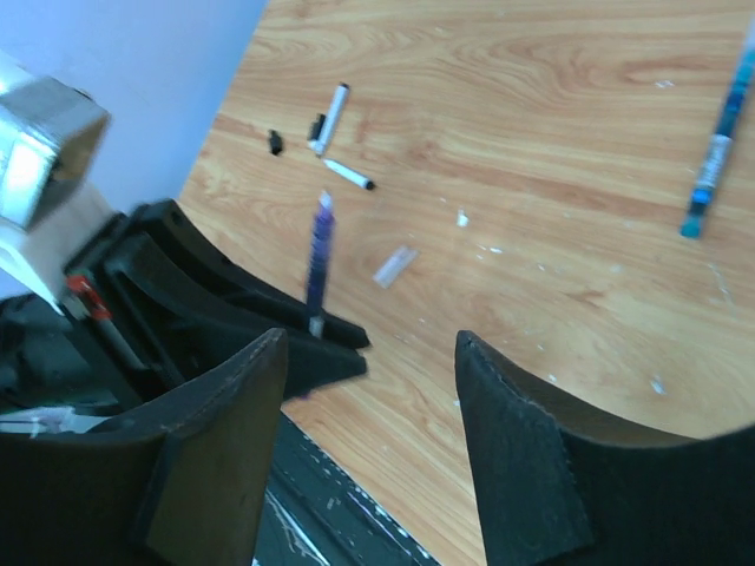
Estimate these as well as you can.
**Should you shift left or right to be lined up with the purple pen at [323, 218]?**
left

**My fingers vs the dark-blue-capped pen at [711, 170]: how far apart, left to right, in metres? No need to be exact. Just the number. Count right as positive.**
0.20

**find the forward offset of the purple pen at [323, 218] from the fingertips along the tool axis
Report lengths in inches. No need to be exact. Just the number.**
2

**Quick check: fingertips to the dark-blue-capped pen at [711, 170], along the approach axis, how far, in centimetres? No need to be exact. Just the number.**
13

